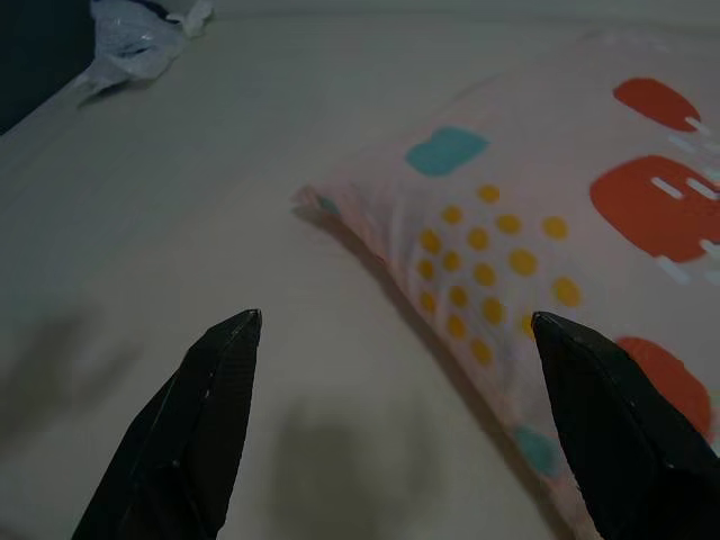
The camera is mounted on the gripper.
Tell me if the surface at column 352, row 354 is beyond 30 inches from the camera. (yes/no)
no

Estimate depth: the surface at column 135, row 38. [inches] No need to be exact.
approximately 33 inches

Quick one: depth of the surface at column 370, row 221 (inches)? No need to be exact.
approximately 14 inches

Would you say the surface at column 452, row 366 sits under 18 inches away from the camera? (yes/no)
yes

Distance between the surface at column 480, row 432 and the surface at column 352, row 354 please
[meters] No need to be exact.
approximately 0.11 meters

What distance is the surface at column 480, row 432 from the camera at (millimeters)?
approximately 316 millimeters

